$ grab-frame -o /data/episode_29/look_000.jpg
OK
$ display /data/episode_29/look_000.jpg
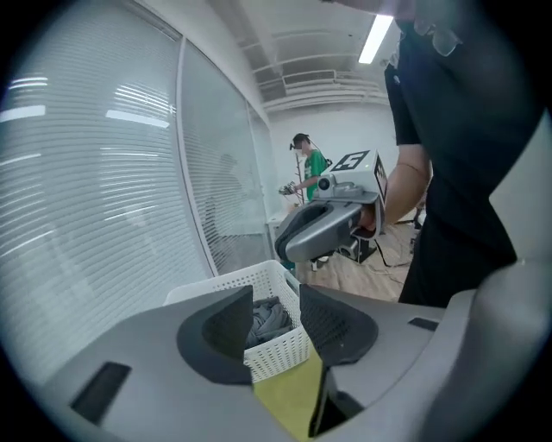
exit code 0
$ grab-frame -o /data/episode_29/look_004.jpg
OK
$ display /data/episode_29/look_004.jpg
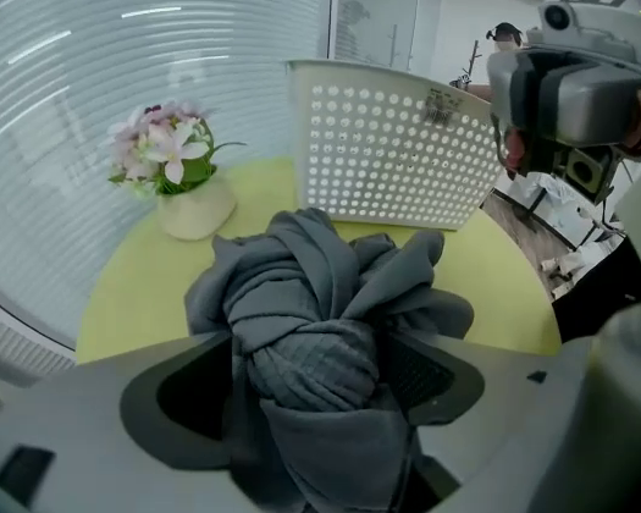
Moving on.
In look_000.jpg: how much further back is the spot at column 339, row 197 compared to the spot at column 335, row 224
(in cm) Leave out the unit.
4.6
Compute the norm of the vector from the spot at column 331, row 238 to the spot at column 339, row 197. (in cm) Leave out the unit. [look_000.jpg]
7.5
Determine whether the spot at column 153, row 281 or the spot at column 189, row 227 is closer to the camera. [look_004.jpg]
spot at column 153, row 281
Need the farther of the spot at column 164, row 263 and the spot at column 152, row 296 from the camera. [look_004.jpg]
spot at column 164, row 263
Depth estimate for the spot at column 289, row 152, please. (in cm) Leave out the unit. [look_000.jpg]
242.9
